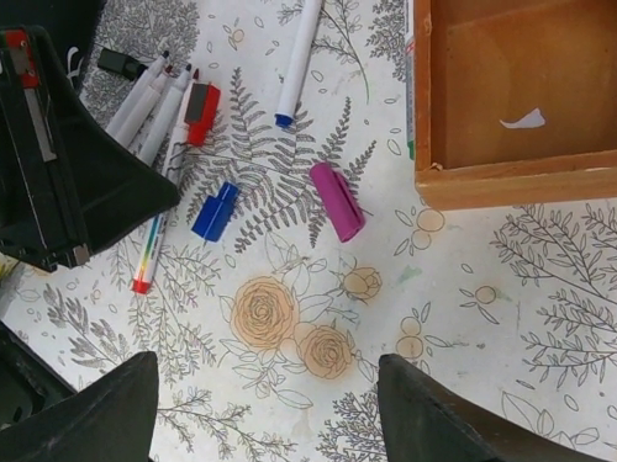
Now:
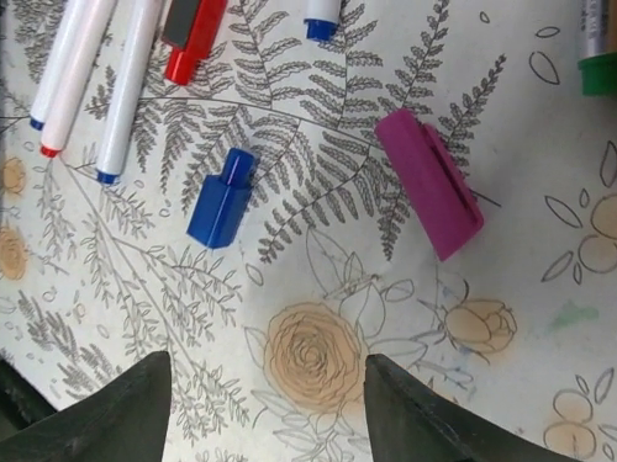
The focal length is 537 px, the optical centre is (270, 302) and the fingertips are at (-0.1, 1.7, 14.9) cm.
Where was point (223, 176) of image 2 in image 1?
[219, 196]
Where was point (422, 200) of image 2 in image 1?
[332, 209]
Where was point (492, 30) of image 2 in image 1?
[370, 128]
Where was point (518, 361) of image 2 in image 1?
[383, 302]
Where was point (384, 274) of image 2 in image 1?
[310, 256]
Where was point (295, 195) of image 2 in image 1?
[261, 211]
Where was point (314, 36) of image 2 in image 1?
[279, 124]
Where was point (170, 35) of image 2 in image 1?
[189, 117]
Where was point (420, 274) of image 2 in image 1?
[330, 255]
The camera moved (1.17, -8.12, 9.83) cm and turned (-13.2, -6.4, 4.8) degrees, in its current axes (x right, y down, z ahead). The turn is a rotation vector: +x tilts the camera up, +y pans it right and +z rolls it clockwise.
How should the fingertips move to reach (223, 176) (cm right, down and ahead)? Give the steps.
In image 1: (219, 196)
Lens distortion: small
Corrected for the turn = (219, 196) rotated by (13.2, 6.4, -4.8) degrees = (263, 62)
Disparity in y = 62 - 176 = -114 px
Pixels from centre = 62 - 302 = -240 px
Depth = (focal length × move down - pixels from centre × move ahead) / disparity = (537 × (-8.12) - (-240) × 9.83) / (-114) = (-4360.44 - (-2359.2)) / (-114) = -2001.24 / (-114) = 17.6 cm
Right of the camera = (x - centre x) × depth / focal length = (223 - 270) × 17.6 / 537 = -1.5 cm
Down from the camera = (y - centre y) × depth / focal length = (176 - 302) × 17.6 / 537 = -4.1 cm
Offset = (right, down, depth) - fingertips = (-1.5, -4.1, 17.6) - (-0.1, 1.7, 14.9) = (-1.4, -5.8, 2.7) cm
Between the fingers? no
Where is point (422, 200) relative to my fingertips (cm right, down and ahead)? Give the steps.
In image 1: (332, 209)
Lens distortion: small
Corrected for the turn = (332, 209) rotated by (13.2, 6.4, -4.8) degrees = (387, 62)
Disparity in y = 62 - 200 = -138 px
Pixels from centre = 62 - 302 = -240 px
Depth = (focal length × move down - pixels from centre × move ahead) / disparity = (537 × (-8.12) - (-240) × 9.83) / (-138) = (-4360.44 - (-2359.2)) / (-138) = -2001.24 / (-138) = 14.5 cm
Right of the camera = (x - centre x) × depth / focal length = (422 - 270) × 14.5 / 537 = 4.1 cm
Down from the camera = (y - centre y) × depth / focal length = (200 - 302) × 14.5 / 537 = -2.8 cm
Offset = (right, down, depth) - fingertips = (4.1, -2.8, 14.5) - (-0.1, 1.7, 14.9) = (4.2, -4.5, -0.4) cm
Between the fingers? no
